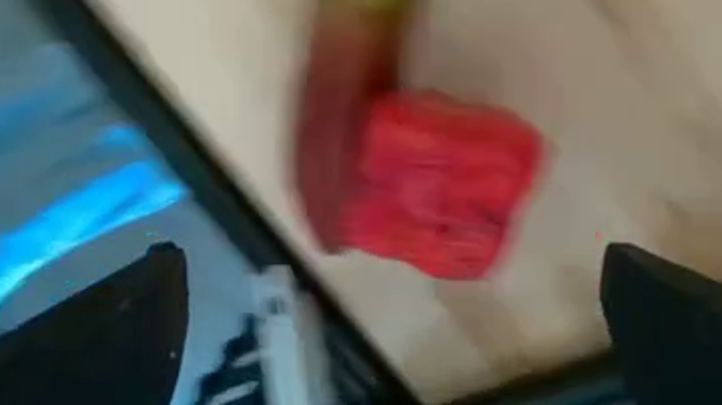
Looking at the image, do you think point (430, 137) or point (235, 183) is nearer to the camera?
point (430, 137)

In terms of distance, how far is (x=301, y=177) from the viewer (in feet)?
0.861

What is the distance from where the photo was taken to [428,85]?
0.848 feet

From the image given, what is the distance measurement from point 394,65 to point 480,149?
0.179ft

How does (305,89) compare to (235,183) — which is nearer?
(305,89)

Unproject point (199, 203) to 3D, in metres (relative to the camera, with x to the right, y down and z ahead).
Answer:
(-0.079, 0.000, 0.317)

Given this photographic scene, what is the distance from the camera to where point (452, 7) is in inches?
9.40

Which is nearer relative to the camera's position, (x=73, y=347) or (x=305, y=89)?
(x=73, y=347)

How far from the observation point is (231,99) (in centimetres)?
28.6

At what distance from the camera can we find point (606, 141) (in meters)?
0.247

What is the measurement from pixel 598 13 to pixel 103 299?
199mm

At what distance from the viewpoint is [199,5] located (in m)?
0.268

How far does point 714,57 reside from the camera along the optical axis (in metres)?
0.220

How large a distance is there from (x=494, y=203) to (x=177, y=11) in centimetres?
16.2

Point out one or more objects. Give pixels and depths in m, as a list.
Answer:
- red peppers [422, 171]: 0.202 m

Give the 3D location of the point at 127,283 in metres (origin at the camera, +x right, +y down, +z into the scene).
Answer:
(-0.031, 0.011, 0.085)

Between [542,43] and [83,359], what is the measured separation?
20.7 cm

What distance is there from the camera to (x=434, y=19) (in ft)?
0.798
